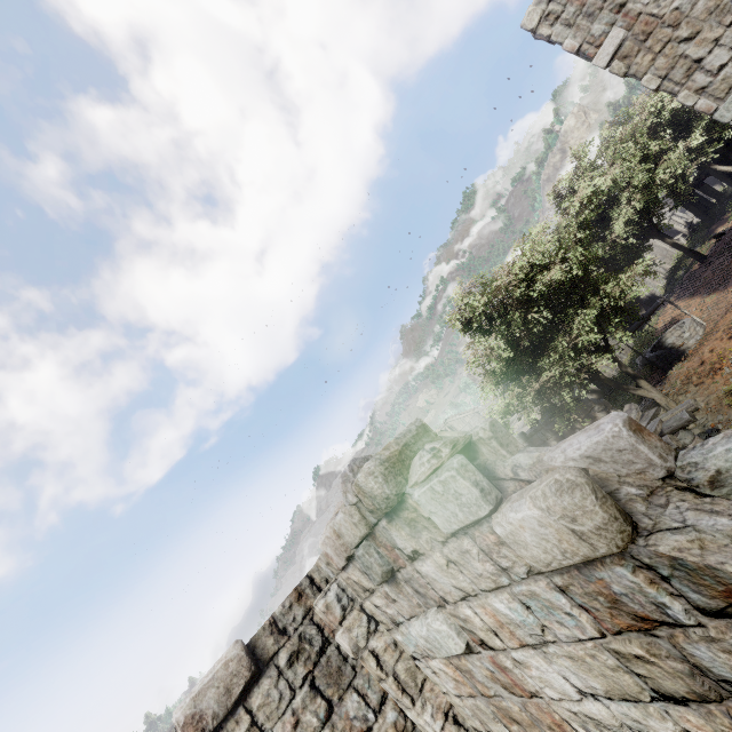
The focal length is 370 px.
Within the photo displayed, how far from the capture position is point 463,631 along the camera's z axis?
3145 mm

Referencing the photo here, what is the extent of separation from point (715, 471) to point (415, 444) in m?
1.87

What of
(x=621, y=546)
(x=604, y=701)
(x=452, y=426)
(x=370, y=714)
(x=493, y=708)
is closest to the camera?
(x=621, y=546)

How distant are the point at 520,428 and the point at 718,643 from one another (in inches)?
757

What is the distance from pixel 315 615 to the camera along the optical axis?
4.51 m

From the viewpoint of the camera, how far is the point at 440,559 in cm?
289

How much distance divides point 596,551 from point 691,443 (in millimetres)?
8422

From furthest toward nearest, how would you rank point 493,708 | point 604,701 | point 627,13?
point 627,13 > point 493,708 > point 604,701

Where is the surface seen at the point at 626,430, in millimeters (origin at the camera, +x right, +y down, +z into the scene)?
(1420, 353, 1998)

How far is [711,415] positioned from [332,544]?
1159cm

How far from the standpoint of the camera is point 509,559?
235 centimetres

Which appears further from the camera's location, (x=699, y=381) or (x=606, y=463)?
(x=699, y=381)

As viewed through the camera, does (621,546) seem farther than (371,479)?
No

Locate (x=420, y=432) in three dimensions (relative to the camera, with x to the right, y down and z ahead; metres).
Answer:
(0.48, 0.59, 3.22)

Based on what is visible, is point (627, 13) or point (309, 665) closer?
point (309, 665)

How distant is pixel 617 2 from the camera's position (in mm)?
8180

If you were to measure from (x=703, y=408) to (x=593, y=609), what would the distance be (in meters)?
11.8

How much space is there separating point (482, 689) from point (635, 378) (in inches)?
465

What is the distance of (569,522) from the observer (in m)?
1.83

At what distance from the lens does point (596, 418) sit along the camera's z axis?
11.6 metres

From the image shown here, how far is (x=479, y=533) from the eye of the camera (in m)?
2.43

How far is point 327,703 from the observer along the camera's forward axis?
13.1 feet

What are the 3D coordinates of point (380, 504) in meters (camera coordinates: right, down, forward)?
(0.11, 1.11, 2.92)
